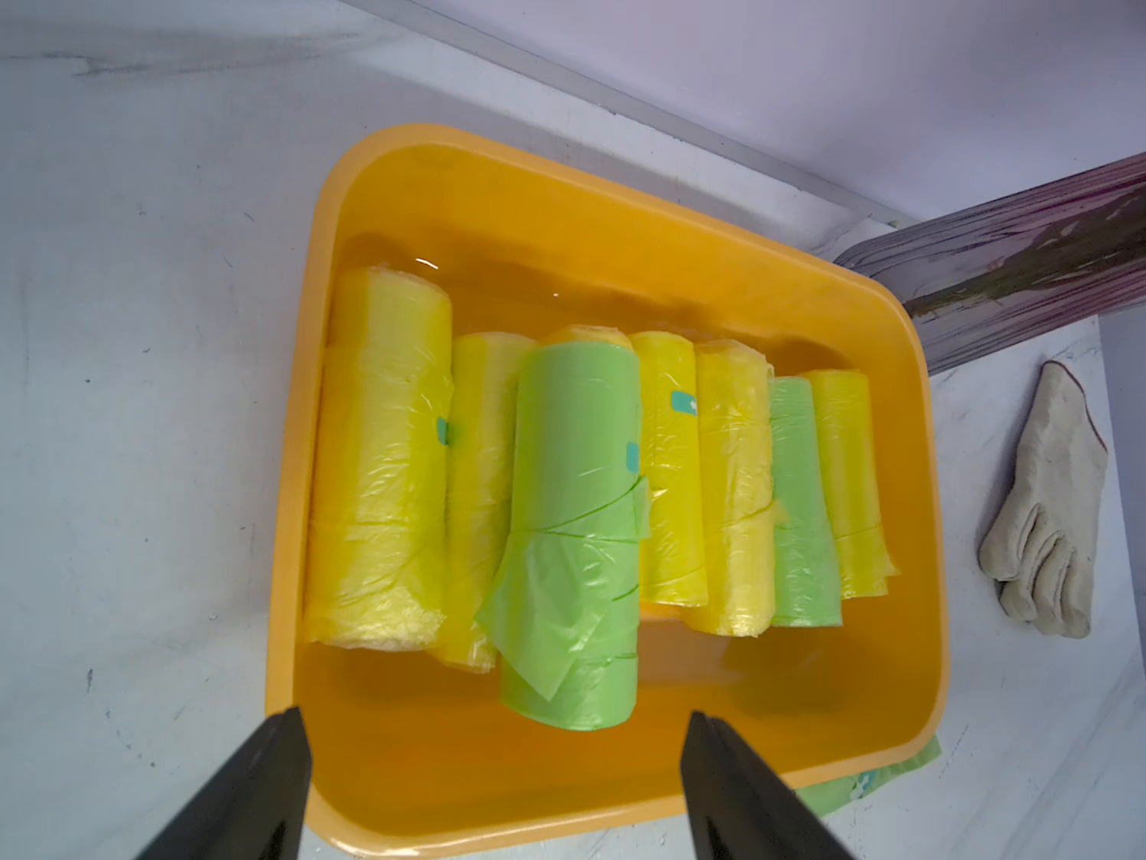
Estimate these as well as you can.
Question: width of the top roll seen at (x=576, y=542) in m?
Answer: 0.049

